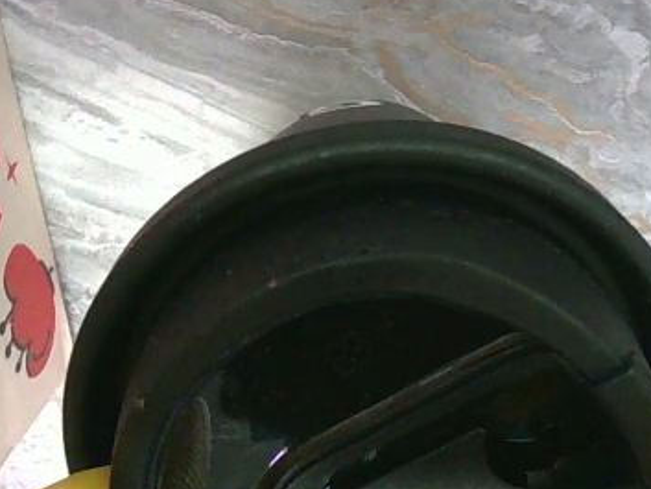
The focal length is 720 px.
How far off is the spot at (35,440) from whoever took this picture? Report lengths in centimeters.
24

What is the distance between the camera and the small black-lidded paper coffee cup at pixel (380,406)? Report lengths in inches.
3

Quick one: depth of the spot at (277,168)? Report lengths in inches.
3

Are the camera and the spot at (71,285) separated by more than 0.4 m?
No

